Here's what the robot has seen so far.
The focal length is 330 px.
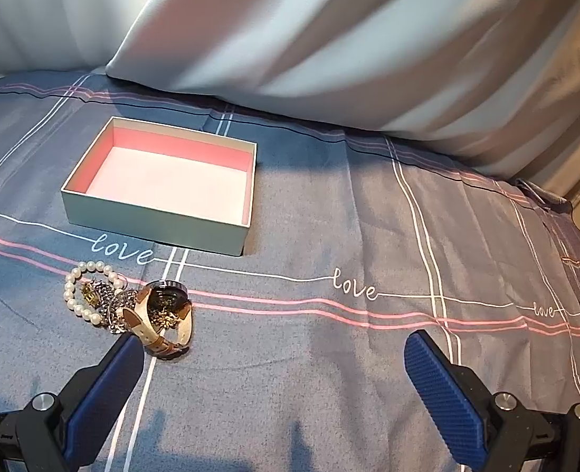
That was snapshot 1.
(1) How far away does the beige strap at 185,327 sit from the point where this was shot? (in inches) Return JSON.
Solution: {"answer_in": 10.5}
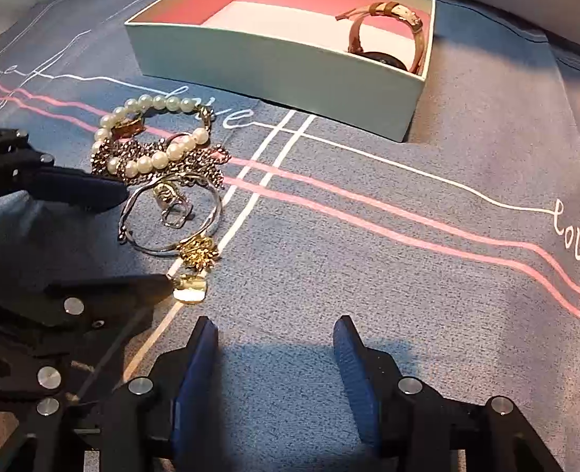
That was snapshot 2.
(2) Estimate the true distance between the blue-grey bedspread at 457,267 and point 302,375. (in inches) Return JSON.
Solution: {"answer_in": 3.3}
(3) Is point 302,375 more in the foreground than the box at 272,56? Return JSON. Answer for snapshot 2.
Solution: {"answer": true}
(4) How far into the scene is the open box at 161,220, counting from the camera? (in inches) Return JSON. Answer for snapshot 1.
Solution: {"answer_in": 11.8}
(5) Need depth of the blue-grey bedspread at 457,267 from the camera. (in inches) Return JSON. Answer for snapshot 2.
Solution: {"answer_in": 5.3}
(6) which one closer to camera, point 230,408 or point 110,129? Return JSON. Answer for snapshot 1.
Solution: {"answer": "point 230,408"}
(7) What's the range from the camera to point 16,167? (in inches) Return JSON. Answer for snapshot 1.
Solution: {"answer_in": 12.5}
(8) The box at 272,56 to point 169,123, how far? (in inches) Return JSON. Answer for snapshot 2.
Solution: {"answer_in": 3.0}
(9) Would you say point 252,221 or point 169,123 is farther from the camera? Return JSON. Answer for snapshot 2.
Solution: {"answer": "point 169,123"}
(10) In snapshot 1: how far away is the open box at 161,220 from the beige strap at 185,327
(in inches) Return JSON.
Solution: {"answer_in": 4.2}
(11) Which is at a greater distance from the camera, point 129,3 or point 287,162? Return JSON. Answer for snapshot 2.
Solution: {"answer": "point 129,3"}
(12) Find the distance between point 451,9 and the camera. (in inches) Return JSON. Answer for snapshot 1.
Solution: {"answer_in": 12.4}
